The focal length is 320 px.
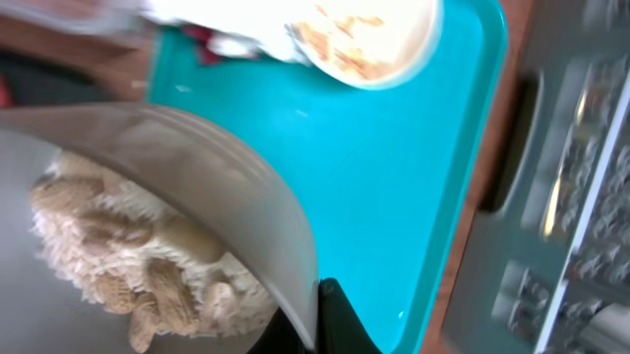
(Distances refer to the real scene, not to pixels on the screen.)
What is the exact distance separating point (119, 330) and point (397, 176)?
0.26m

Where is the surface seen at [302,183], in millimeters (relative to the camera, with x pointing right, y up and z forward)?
(-12, -5, 297)

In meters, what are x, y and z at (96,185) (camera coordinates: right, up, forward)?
(-0.068, -0.002, 0.099)

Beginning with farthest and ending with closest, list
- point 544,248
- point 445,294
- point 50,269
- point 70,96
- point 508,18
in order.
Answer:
point 445,294 > point 508,18 > point 544,248 > point 70,96 > point 50,269

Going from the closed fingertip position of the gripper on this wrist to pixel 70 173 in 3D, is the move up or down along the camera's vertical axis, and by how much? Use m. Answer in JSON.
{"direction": "up", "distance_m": 0.035}

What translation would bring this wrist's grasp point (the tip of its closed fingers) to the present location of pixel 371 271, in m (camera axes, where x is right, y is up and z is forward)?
(0.058, -0.063, 0.235)

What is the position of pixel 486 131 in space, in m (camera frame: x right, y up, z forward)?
(0.183, 0.050, 0.340)

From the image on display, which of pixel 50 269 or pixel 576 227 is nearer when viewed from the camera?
pixel 50 269

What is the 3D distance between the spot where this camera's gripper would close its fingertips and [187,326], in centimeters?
5.3

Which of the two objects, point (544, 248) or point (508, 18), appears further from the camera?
point (508, 18)

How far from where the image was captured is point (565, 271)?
26.2 centimetres

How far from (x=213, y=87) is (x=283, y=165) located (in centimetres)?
8.9

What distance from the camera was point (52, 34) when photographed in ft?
0.76

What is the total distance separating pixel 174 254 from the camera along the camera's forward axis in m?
0.11

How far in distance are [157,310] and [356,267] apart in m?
0.24

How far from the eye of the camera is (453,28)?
307 millimetres

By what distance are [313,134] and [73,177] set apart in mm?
210

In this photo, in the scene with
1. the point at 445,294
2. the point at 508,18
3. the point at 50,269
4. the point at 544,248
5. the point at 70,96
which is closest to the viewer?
the point at 50,269

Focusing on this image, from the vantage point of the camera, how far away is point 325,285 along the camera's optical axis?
0.279 feet

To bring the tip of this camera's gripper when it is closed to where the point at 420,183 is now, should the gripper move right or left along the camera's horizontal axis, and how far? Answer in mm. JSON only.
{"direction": "right", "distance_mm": 108}

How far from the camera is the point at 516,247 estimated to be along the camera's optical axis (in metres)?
0.30

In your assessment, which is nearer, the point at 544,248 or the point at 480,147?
the point at 544,248

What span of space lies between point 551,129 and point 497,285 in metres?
0.16

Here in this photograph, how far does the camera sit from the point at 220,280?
113mm

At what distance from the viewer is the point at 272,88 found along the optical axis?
0.908ft

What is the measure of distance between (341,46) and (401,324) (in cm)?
29.3

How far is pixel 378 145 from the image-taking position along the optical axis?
1.011ft
